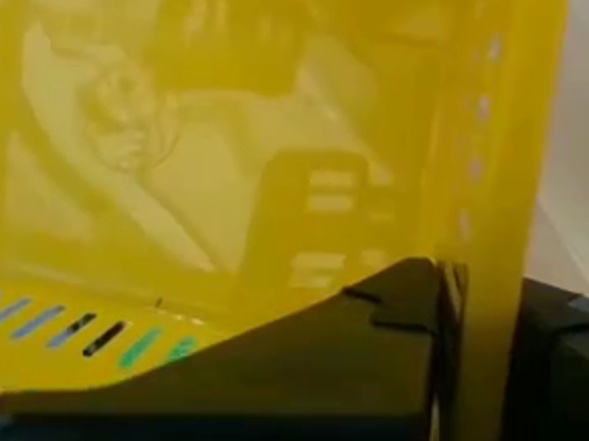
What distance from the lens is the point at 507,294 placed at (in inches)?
2.80

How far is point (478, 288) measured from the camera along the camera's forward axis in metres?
0.072

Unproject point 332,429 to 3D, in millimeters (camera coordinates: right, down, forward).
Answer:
(2, 11, 36)

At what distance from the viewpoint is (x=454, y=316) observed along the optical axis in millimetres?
86

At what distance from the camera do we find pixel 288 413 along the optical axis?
3.8cm

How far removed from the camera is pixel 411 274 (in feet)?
0.313

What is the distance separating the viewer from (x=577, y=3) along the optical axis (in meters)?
0.228

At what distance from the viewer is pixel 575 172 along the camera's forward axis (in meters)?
0.236

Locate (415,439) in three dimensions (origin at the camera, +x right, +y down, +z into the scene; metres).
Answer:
(0.007, 0.012, 0.035)

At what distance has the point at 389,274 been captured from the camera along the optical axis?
0.097 meters

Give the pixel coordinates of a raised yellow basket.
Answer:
(193, 110)
